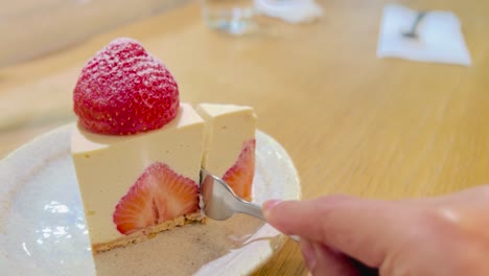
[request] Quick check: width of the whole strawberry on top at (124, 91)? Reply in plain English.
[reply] Something like 0.040 meters.
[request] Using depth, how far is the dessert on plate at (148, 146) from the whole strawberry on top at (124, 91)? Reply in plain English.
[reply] It comes to 0.023 meters.
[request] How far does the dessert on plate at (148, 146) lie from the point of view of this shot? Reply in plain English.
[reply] Estimated at 0.269 meters.
